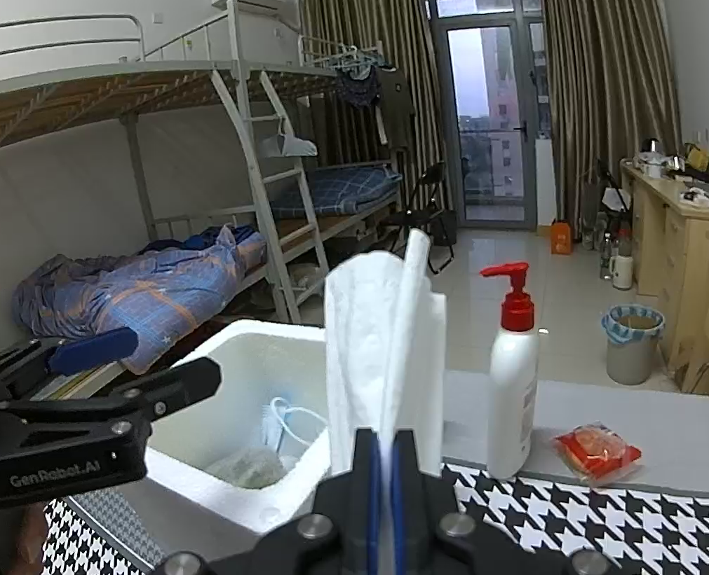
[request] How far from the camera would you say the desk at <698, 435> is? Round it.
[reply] About 0.3 meters.
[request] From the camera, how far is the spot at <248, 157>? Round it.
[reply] About 1.8 meters.
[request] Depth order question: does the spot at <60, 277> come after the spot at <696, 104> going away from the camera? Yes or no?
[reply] No.
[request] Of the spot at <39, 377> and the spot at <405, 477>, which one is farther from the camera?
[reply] The spot at <39, 377>.
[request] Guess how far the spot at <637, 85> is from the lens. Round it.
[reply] About 2.6 meters.
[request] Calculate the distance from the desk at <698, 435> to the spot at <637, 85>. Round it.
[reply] About 3.5 meters.
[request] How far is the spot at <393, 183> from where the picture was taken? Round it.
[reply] About 3.5 meters.
